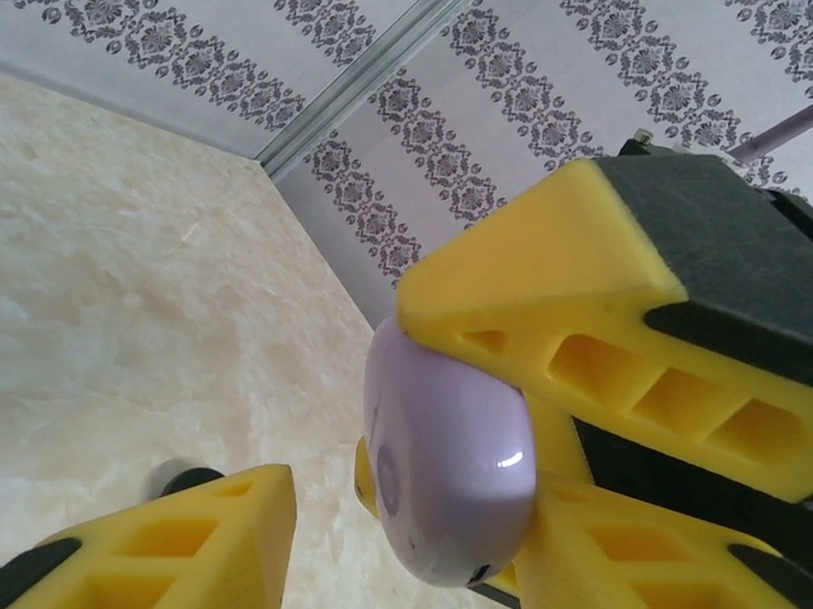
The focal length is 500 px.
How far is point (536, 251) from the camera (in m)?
0.070
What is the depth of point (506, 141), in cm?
67.3
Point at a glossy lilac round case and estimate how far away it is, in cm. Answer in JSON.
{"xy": [447, 428], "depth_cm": 7.0}
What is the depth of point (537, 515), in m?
0.073
